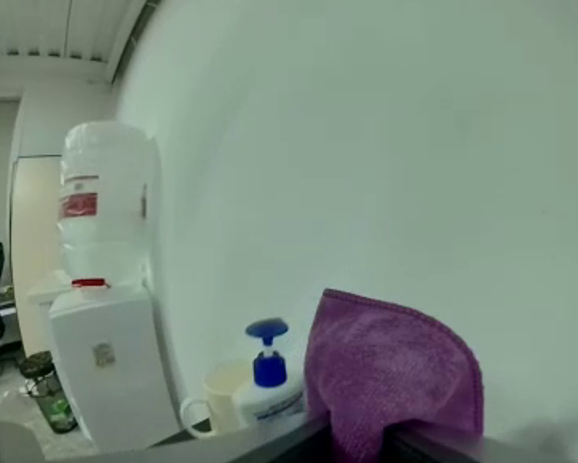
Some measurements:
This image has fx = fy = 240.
- How far is the point at column 391, row 163 located from the bunched purple cloth at column 395, row 364? A rough figure will do. Reply in plain English.
- The point at column 391, row 163 and the bunched purple cloth at column 395, row 364 sit about 149 millimetres from each other.
- Find the real distance, not the image one, between the point at column 189, row 118 and the point at column 286, row 275. A rough figure will do. Reply in plain English.
- A string stretched from the point at column 189, row 118 to the point at column 286, row 275 would measure 423 millimetres.
- How much distance separates the camera from the bunched purple cloth at column 395, row 364? A rough figure will do. Reply in plain English.
- The distance from the camera to the bunched purple cloth at column 395, row 364 is 78 millimetres.
- Work out how far the point at column 267, row 350 is from the camera's viewpoint. A rough figure will do. Reply in plain English.
- The depth of the point at column 267, row 350 is 201 millimetres.
